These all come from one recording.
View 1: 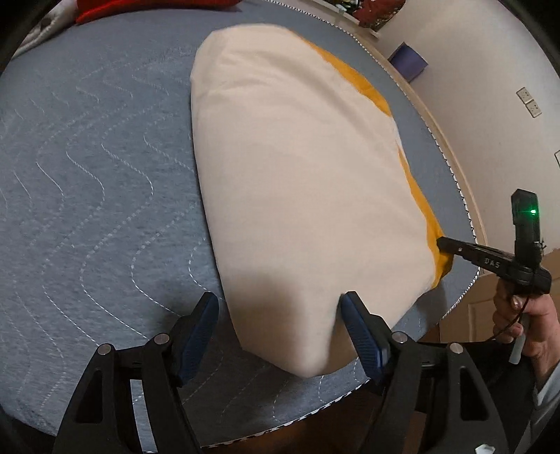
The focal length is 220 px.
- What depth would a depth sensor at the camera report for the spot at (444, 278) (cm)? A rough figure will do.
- 35 centimeters.
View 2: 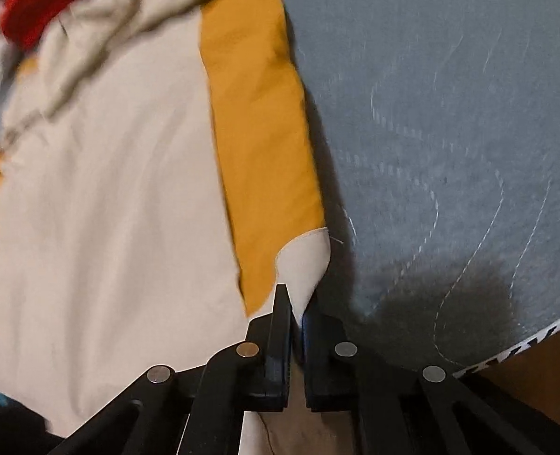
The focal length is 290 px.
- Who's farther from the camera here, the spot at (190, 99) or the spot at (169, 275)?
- The spot at (190, 99).
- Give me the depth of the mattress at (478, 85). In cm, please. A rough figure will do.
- 17 centimeters.
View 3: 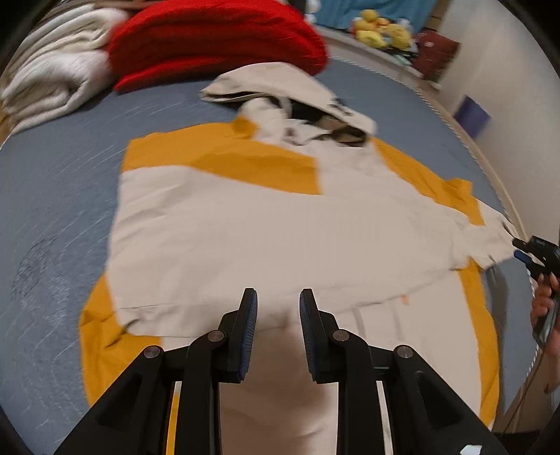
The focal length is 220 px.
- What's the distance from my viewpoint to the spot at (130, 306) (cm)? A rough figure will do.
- 16 centimeters.
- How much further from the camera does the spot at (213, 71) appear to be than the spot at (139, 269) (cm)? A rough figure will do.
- 25 centimeters.
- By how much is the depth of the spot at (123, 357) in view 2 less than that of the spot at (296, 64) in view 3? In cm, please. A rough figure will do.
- 24 centimeters.
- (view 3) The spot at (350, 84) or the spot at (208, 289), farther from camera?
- The spot at (350, 84).
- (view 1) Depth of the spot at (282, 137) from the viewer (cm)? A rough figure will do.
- 15 centimeters.
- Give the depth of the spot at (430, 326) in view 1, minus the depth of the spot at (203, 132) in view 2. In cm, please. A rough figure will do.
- 8 centimeters.
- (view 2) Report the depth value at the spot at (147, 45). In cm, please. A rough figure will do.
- 28 centimeters.
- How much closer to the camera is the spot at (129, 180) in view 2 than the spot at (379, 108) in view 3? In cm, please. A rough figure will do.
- 32 centimeters.
